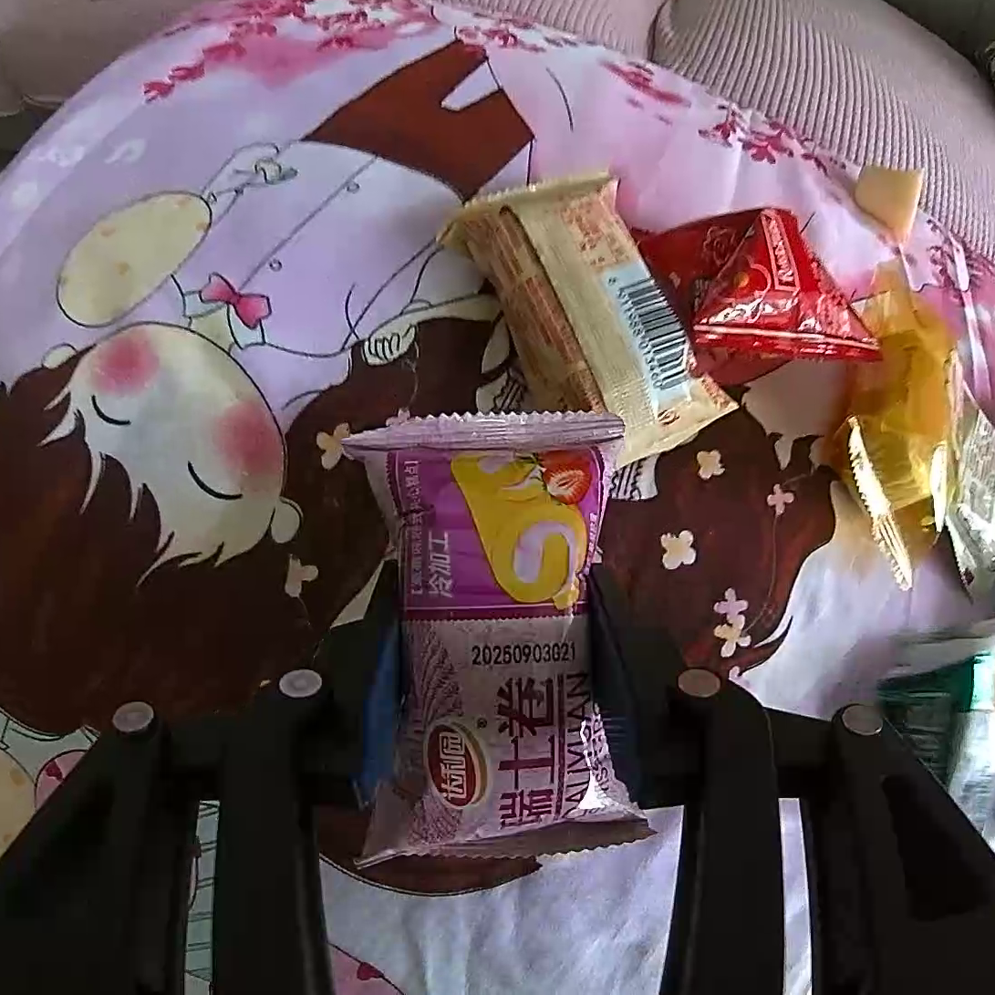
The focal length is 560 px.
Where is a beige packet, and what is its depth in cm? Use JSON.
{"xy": [586, 303], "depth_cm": 14.9}
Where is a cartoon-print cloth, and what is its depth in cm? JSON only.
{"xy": [130, 321], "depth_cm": 16.0}
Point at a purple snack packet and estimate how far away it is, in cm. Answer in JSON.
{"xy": [504, 613], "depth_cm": 9.6}
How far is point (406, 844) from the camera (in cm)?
8.7
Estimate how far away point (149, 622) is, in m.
0.136
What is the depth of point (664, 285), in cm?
17.4
